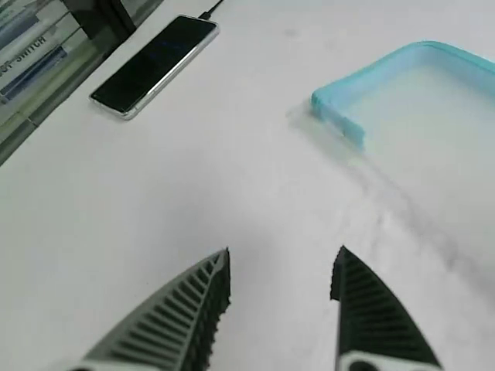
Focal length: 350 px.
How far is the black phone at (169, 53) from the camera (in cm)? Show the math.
Physical size ≈ 18.2 cm
Edges: (109, 108), (209, 17)
Size in the image = √((209 - 109)² + (108 - 17)²) = 135 px
Distance = focal length × physical size / size in the image = 350 × 18.2 / 135 = 47.2 cm
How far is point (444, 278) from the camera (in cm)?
22.4
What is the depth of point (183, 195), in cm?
33.0
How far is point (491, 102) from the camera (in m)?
0.270
